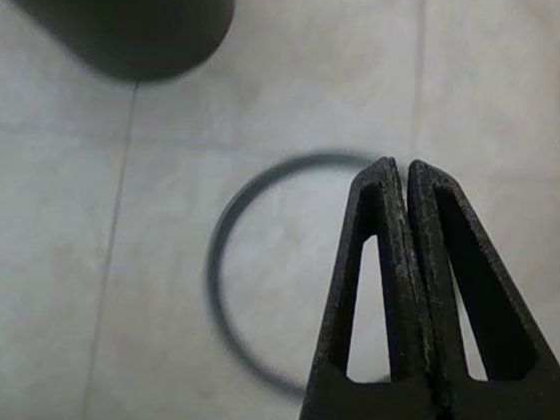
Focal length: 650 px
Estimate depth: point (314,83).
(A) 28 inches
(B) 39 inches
A

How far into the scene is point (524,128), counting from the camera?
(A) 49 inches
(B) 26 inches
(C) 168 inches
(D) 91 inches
B

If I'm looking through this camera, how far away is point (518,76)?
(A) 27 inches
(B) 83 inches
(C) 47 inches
A

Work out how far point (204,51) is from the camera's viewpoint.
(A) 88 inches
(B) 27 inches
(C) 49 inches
B

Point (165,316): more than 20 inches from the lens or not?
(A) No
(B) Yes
B

